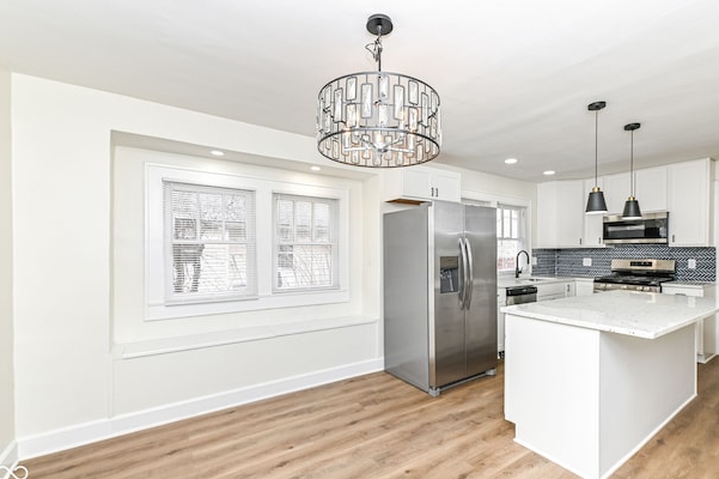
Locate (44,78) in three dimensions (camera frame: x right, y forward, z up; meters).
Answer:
(-2.09, 2.29, 1.07)

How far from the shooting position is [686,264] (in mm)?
4463

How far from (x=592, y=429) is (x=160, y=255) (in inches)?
133

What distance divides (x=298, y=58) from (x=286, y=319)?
8.23 ft

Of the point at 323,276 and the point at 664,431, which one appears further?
the point at 323,276

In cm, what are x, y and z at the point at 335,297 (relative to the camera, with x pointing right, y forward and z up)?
(-27, 389, -67)

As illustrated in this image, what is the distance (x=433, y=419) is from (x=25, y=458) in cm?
281

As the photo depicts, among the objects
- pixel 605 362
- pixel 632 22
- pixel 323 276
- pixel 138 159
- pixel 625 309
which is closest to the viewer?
pixel 632 22

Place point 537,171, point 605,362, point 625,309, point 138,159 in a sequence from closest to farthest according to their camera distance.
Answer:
point 605,362
point 625,309
point 138,159
point 537,171

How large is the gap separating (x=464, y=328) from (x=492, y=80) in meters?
2.30

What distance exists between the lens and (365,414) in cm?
279

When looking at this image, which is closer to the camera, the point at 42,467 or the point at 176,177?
the point at 42,467

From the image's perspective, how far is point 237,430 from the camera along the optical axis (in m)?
2.56

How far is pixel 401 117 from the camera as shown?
1.44m

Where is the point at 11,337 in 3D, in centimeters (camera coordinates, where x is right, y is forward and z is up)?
(-221, 216, -62)

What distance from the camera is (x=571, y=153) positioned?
12.8 ft

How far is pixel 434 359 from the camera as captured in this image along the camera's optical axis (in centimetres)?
319

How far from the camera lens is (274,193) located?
355cm

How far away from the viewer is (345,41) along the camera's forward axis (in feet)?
6.04

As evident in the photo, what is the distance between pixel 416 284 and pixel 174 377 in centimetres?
226

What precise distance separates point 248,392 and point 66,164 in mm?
2236

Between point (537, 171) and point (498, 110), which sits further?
point (537, 171)

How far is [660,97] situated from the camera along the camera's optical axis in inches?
97.2
